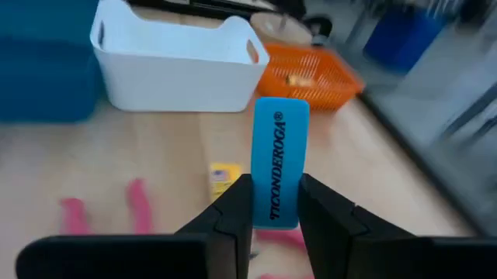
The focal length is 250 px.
How long is the blue eraser at (280, 161), measured along its longest visible side? Answer in mm. Reply in plain English.
Answer:
It measures roughly 51 mm.
Please report the distance between the lens and the blue eraser at (280, 161). Answer in mm. Reply in plain English.
Answer:
About 96 mm.
How wide must the gripper open to fit around the blue eraser at (280, 161)? Answer in mm. Reply in plain English.
Answer:
Looks like 21 mm.
